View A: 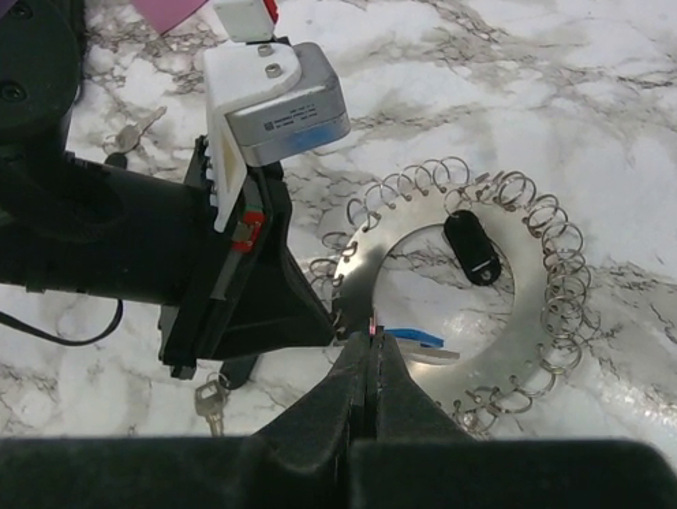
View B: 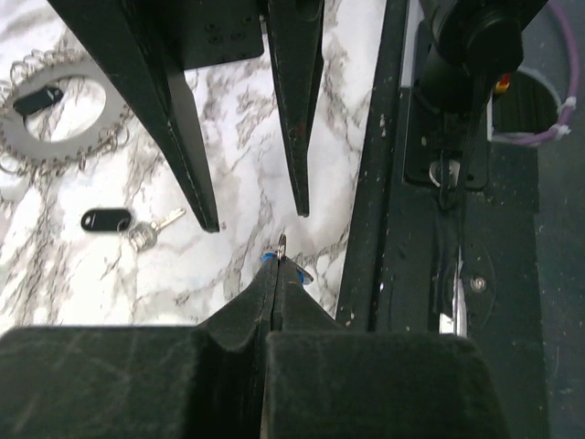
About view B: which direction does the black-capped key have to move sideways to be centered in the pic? right
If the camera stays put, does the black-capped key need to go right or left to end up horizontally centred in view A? left
